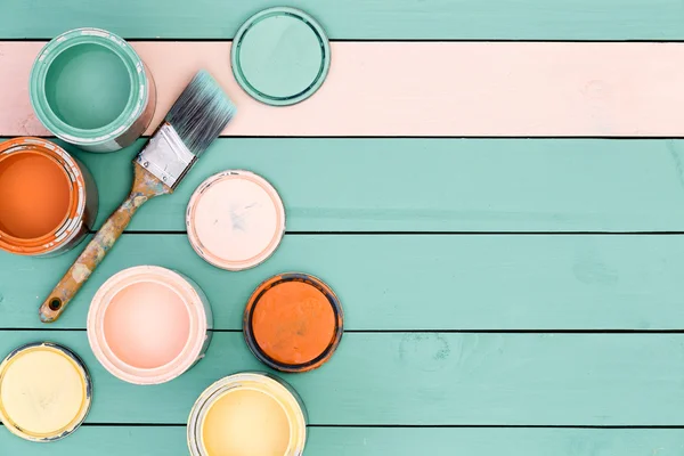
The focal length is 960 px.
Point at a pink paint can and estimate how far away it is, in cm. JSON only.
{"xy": [149, 325], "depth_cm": 81.8}
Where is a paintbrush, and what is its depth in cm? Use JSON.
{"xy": [153, 176], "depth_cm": 84.6}
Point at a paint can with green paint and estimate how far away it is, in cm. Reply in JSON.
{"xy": [92, 90], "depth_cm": 82.5}
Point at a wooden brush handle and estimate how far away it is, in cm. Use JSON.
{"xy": [102, 243], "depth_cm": 83.9}
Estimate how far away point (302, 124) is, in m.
0.87
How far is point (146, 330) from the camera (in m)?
0.82
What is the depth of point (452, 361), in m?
0.87
